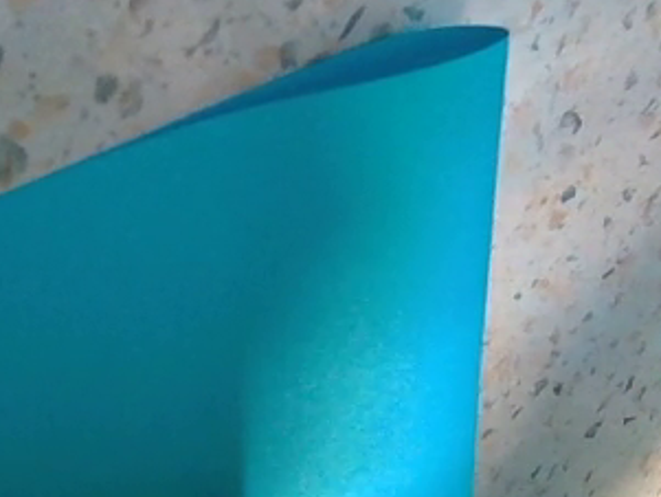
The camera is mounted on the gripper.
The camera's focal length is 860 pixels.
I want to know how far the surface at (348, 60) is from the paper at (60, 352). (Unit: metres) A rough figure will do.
Just about 0.03 meters.
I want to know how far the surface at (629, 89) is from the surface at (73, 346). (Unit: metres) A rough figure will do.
Just about 0.08 meters.
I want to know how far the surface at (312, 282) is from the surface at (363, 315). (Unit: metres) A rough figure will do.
Just about 0.01 meters.
